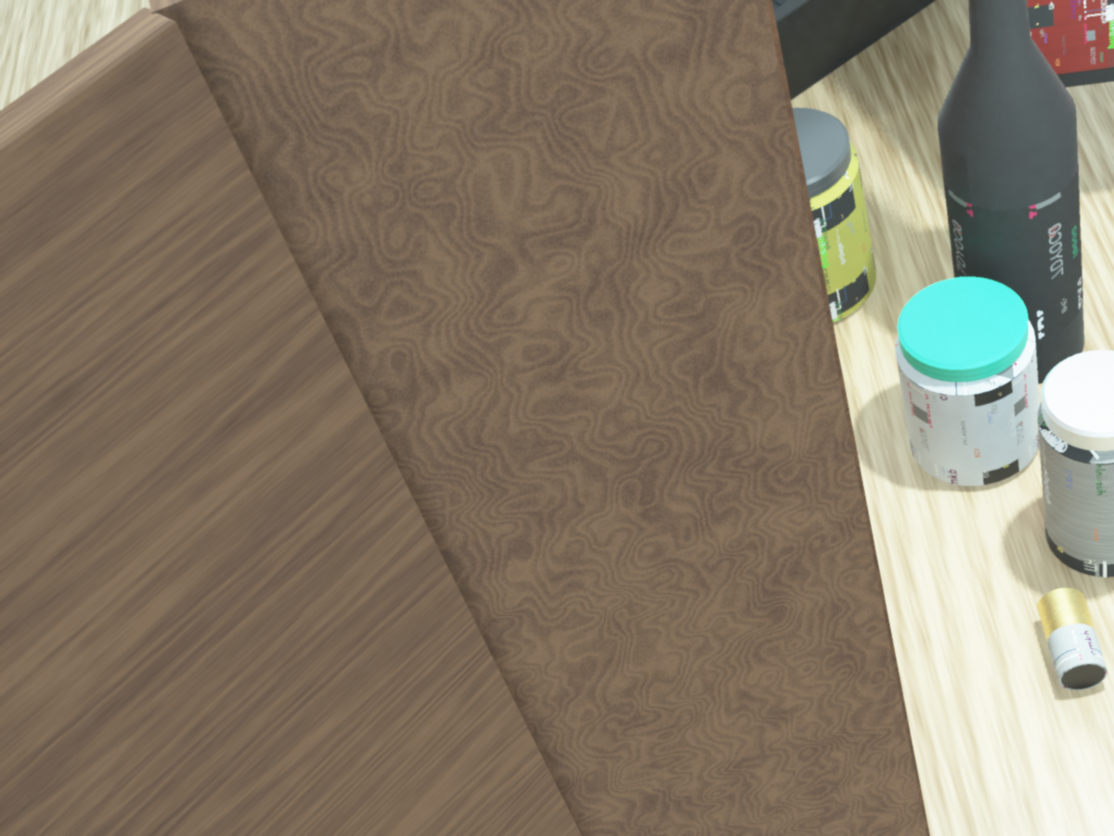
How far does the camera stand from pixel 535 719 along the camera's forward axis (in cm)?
67.9

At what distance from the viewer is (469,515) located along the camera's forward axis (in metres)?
0.59

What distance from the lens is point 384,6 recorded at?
0.45 meters

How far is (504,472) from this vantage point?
57.9 centimetres

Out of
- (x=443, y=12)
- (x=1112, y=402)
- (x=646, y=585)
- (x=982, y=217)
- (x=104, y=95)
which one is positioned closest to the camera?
(x=104, y=95)

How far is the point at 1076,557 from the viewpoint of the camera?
37.60 inches

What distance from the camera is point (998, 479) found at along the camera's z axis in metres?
1.02

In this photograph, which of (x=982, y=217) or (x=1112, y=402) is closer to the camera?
(x=1112, y=402)

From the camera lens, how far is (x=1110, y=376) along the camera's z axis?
895mm

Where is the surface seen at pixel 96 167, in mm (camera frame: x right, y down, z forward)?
(-116, -63, 429)

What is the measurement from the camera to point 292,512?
1.736 feet

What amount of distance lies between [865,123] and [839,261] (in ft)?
0.69

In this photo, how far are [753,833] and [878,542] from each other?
0.916 feet

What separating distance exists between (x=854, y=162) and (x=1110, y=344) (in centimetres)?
19.8

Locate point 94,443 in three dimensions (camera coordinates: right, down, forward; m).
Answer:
(-0.126, 0.007, 0.465)

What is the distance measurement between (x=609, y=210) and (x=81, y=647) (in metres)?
0.20

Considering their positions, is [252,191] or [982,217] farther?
[982,217]
